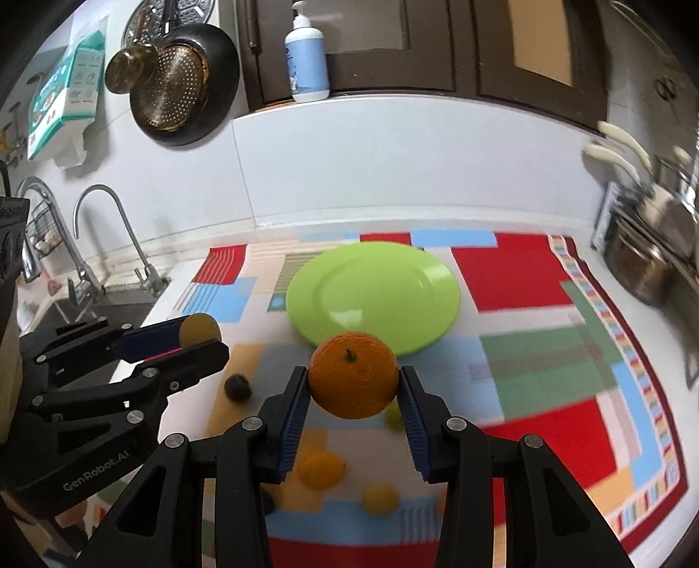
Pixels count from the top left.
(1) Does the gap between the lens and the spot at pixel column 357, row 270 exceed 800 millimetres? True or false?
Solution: false
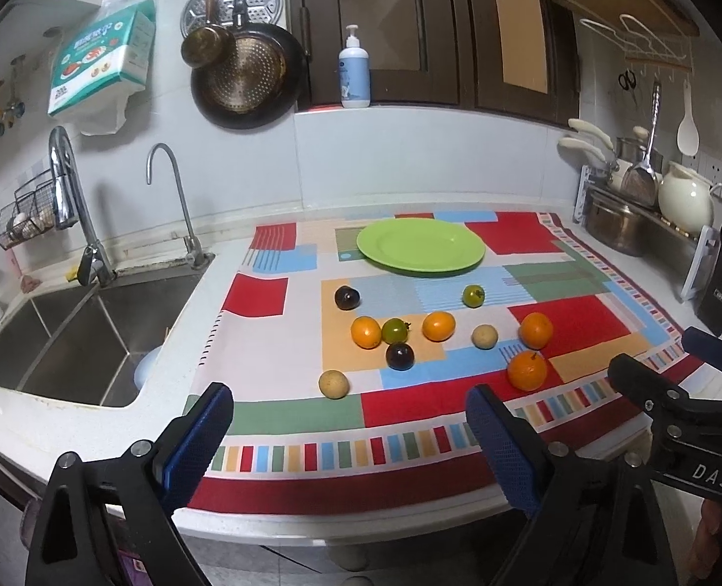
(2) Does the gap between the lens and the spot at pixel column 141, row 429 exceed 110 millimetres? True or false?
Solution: true
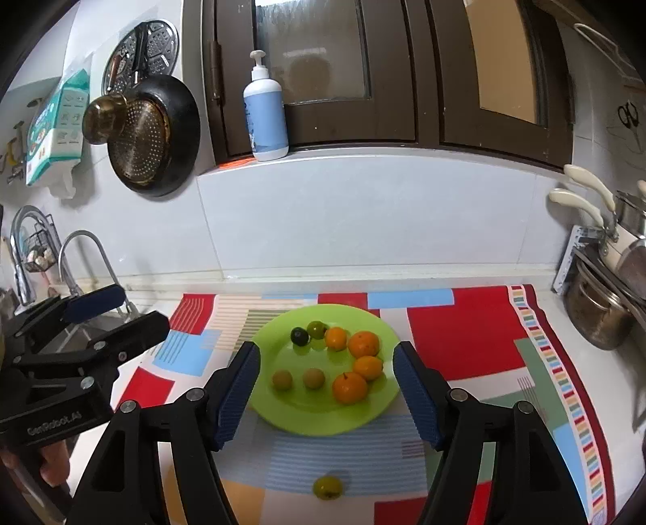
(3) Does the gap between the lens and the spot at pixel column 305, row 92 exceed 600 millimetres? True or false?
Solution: false
